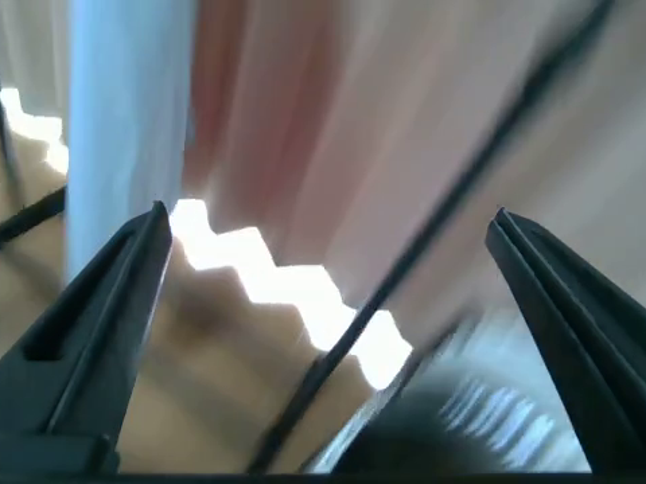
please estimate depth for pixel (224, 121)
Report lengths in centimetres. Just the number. 89
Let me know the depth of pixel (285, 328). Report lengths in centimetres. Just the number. 97
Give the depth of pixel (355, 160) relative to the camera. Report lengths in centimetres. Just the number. 84
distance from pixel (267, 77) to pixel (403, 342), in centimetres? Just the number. 65
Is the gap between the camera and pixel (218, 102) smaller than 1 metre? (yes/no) yes
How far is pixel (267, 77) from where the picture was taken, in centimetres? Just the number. 80
